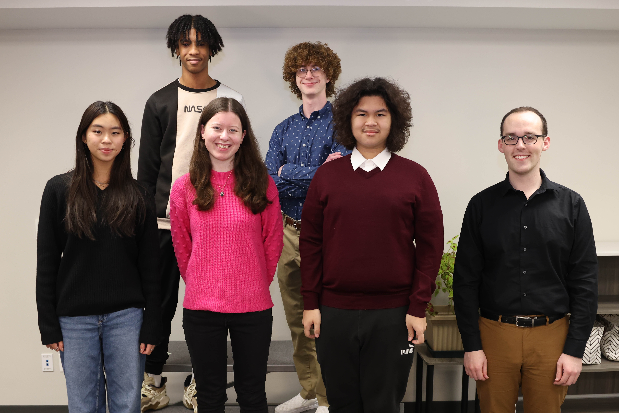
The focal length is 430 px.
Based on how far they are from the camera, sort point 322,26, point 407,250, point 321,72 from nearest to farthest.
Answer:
point 407,250
point 321,72
point 322,26

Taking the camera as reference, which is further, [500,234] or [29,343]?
[29,343]

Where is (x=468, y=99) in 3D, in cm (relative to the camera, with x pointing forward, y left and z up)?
(276, -103, 69)

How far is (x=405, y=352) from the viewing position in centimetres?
153

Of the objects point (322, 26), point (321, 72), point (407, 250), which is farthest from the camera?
point (322, 26)

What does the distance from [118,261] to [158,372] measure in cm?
93

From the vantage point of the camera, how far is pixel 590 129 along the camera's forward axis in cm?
280

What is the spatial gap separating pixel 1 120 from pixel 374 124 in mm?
2500

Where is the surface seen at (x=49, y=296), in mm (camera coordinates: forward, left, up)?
(1539, 943, -324)

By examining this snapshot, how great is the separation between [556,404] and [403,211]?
97cm

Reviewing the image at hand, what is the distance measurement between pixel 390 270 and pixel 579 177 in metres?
2.05

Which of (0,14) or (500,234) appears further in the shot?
(0,14)

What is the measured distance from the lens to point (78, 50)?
2689mm

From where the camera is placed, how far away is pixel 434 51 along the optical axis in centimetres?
272

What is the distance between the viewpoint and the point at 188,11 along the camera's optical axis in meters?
2.36

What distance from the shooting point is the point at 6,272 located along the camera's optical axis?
9.12 ft

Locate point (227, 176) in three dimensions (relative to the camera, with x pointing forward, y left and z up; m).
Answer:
(1.69, 0.33, 0.12)

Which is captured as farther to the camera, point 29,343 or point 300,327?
point 29,343

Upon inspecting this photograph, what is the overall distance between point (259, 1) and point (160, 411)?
230 cm

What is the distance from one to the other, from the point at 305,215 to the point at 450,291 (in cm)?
122

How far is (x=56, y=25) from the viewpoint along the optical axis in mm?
2605

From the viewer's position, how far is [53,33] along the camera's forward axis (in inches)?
105

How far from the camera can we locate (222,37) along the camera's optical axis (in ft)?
8.84
